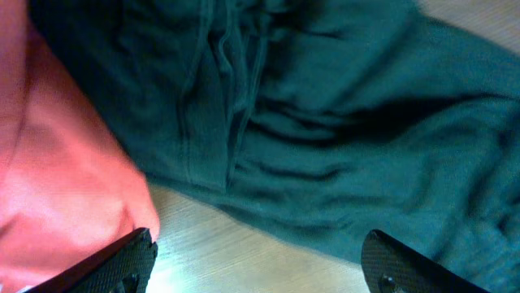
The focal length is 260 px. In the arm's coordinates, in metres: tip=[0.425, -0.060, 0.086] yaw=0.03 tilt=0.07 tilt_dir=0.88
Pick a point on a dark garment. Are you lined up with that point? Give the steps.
Dark garment: pixel (320, 113)
Going straight down, the gripper lands at: (252, 146)
Gap right in the image ≈ 0.047 m
Gap up in the image ≈ 0.022 m
Image right, in the arm's axes = (cos(yaw), sin(yaw)) = (cos(0.03), sin(0.03)) = (1.000, 0.030)
Image up, in the arm's axes = (-sin(yaw), cos(yaw)) = (-0.030, 1.000)
Move = gap right * image right + gap up * image up = 0.047 * (1.000, 0.030) + 0.022 * (-0.030, 1.000) = (0.046, 0.023) m
New position = tip + move = (0.425, -0.060) + (0.046, 0.023) = (0.471, -0.037) m
Length of the move = sqrt(0.046^2 + 0.023^2) = 0.051 m
Lined up (within 0.02 m)? 0.051 >= 0.02, so no
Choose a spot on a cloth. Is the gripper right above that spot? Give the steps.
Cloth: pixel (76, 200)
Going straight down, the gripper lands at: (252, 146)
Gap right in the image ≈ -0.120 m
Gap up in the image ≈ -0.033 m
Image right, in the arm's axes = (cos(yaw), sin(yaw)) = (cos(0.03), sin(0.03)) = (1.000, 0.030)
Image up, in the arm's axes = (-sin(yaw), cos(yaw)) = (-0.030, 1.000)
Move = gap right * image right + gap up * image up = -0.120 * (1.000, 0.030) + (-0.033) * (-0.030, 1.000) = (-0.119, -0.037) m
New position = tip + move = (0.425, -0.060) + (-0.119, -0.037) = (0.306, -0.097) m
Length of the move = sqrt((-0.119)^2 + (-0.037)^2) = 0.125 m
Lined up (within 0.02 m)? 0.125 >= 0.02, so no
